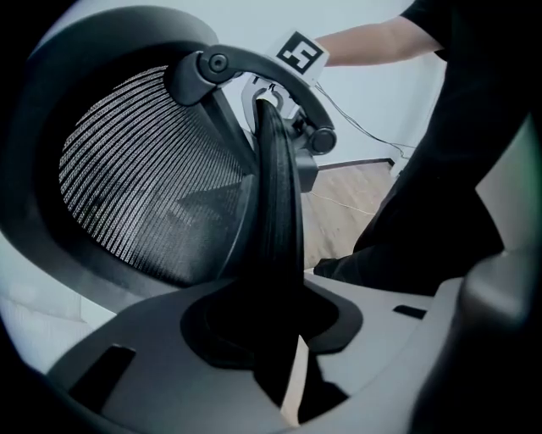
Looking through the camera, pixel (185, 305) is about 0.055 m away.
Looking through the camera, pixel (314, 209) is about 1.300 m away.
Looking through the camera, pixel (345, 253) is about 1.091 m away.
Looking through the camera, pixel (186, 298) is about 0.062 m away.
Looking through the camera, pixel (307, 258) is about 1.074 m away.
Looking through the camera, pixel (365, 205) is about 1.337 m away.
